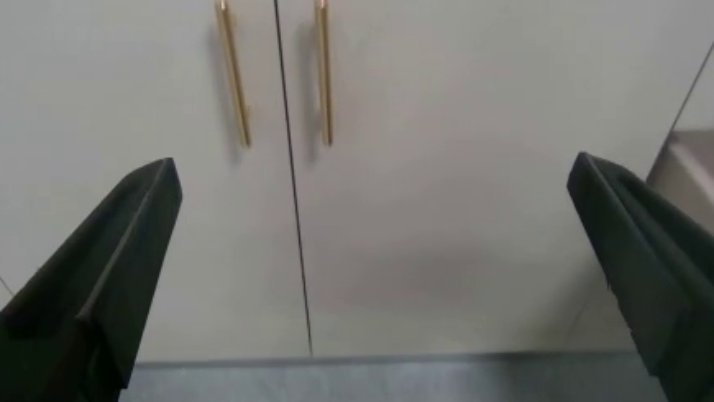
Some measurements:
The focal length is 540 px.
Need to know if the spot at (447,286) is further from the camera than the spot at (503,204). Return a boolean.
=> true
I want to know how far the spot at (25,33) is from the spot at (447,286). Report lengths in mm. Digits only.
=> 583
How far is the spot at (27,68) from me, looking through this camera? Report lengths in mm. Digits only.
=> 480
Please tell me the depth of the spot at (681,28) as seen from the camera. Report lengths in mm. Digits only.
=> 504
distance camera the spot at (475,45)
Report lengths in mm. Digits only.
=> 499
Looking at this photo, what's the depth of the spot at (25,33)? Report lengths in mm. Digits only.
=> 458
